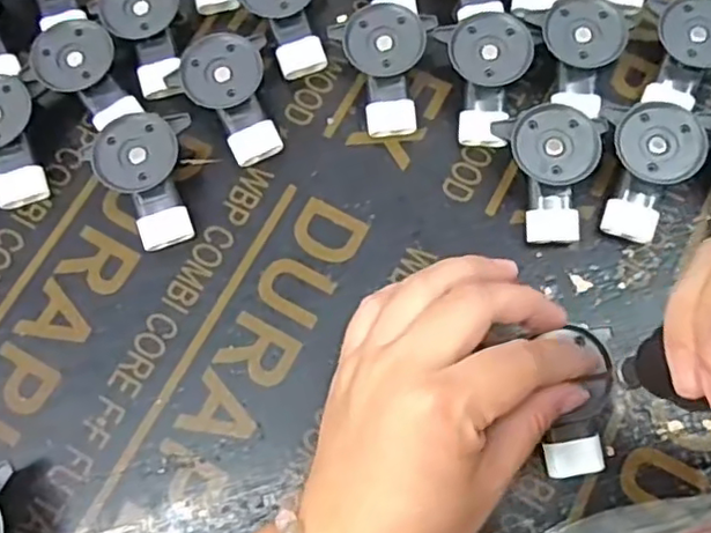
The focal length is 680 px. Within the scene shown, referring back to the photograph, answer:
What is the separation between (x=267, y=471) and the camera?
329 millimetres

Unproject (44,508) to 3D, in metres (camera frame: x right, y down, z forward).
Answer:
(-0.147, 0.114, 0.329)

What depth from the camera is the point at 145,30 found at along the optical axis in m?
0.38

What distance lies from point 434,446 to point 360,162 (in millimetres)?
184

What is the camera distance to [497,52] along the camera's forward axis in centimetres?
35.7

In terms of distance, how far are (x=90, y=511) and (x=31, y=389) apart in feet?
0.22

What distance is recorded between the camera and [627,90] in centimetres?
37.3

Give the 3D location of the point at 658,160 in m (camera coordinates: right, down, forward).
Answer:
(0.150, -0.053, 0.334)

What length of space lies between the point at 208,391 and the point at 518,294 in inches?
6.33

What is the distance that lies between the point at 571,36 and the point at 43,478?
34.6 cm

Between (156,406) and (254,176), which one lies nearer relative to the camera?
(156,406)

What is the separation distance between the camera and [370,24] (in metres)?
0.36

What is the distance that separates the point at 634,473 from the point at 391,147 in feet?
0.67

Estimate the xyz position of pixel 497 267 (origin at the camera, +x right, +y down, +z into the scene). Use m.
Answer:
(0.061, 0.000, 0.293)

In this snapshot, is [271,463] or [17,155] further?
[17,155]

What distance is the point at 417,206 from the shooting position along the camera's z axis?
14.28 inches

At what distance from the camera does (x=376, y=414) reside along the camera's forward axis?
25.1cm

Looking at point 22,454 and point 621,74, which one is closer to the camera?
point 22,454

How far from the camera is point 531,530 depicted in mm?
313

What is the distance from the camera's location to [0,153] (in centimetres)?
36.4

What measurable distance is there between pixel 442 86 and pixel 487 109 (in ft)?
0.11
